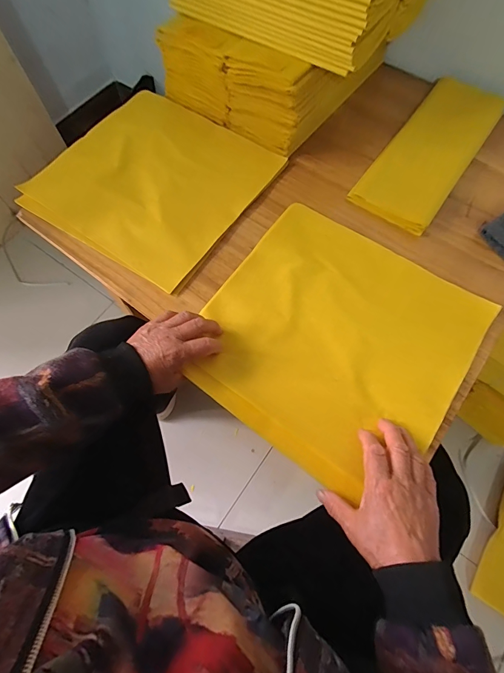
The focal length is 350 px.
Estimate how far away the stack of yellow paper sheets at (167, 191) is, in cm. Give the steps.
Endpoints: (15, 200), (286, 159)
Real size ≈ 43.5 cm
Size in the image = √((286 - 15)² + (200 - 159)²) = 274 px
Depth = focal length · real size / size in the image = 350 · 43.5 / 274 = 55.6 cm
